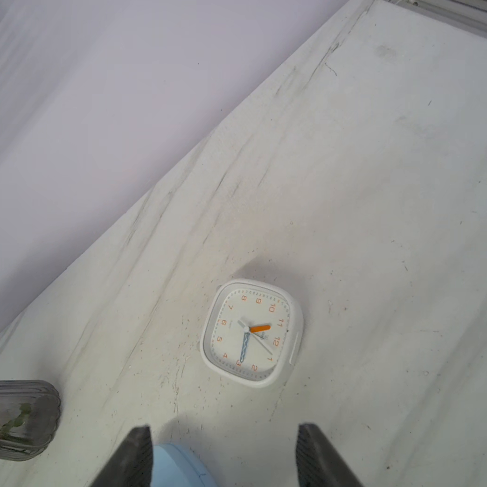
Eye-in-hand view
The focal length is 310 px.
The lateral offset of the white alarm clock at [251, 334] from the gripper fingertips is 2.8 centimeters to the right.
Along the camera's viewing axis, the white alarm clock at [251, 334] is 30.4 centimeters out.
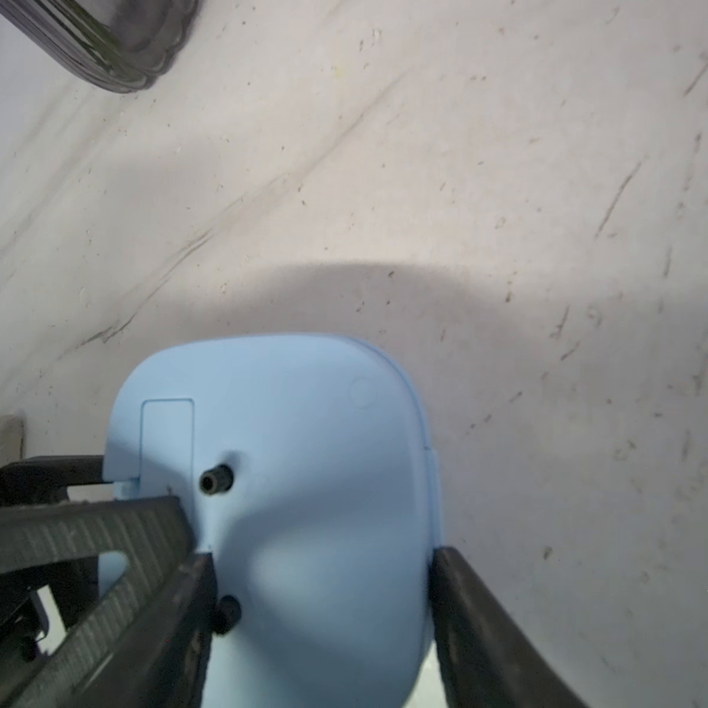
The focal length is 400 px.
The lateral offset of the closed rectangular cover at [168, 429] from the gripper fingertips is 4.2 centimeters to the left.
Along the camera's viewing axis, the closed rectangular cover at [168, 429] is 10.8 centimeters out.
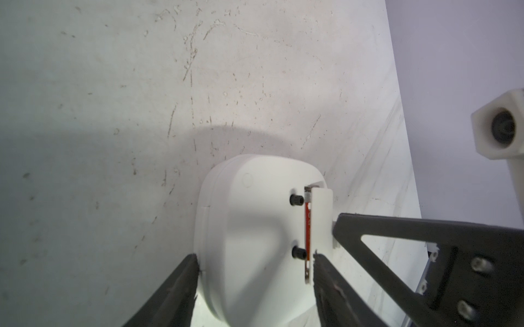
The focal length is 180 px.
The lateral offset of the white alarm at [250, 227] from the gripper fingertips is 0.4 centimeters to the left.
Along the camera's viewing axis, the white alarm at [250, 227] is 9.4 centimeters out.
